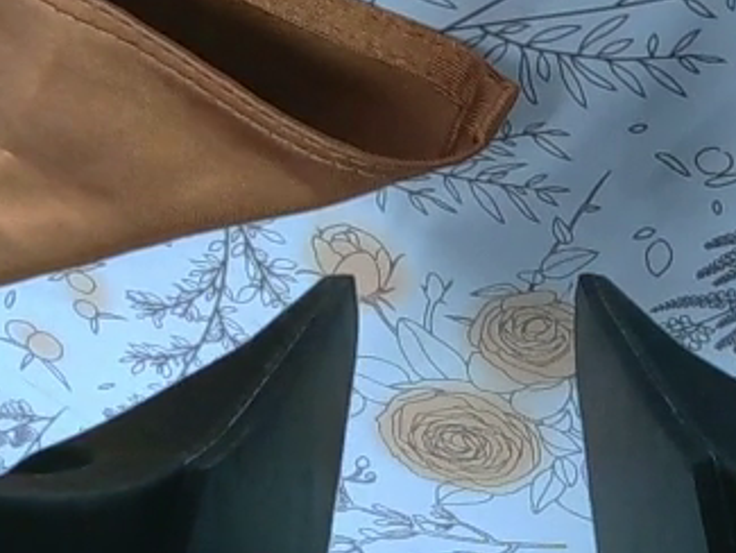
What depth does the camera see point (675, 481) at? Its depth is about 76 millimetres.
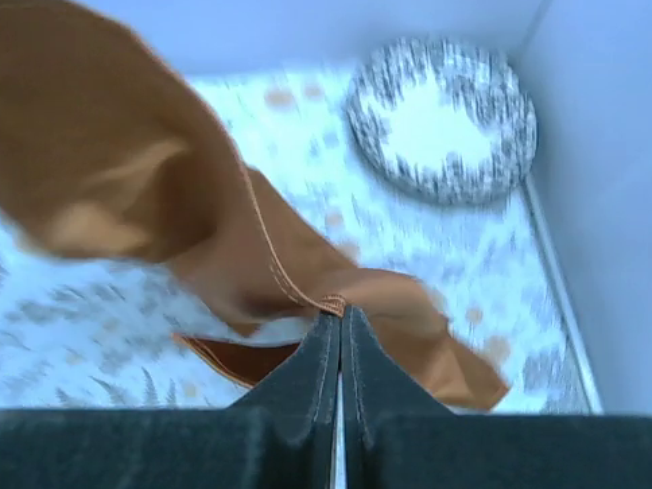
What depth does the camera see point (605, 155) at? Its depth is about 507 millimetres.
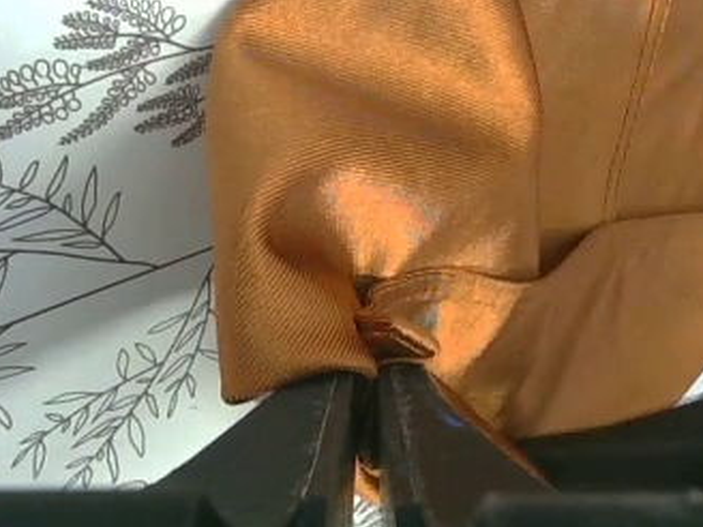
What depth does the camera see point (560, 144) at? Its depth is about 203 millimetres.
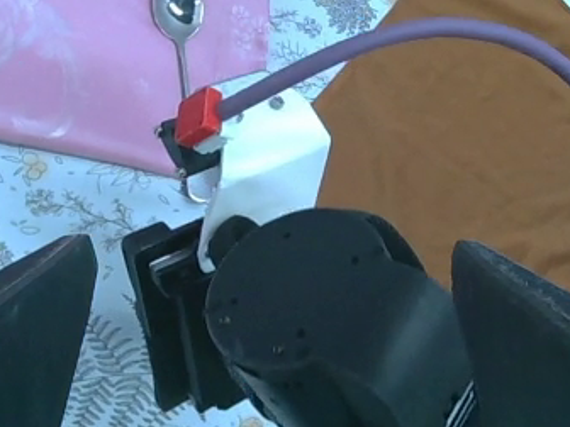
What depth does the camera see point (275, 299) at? Its depth is about 195 millimetres.
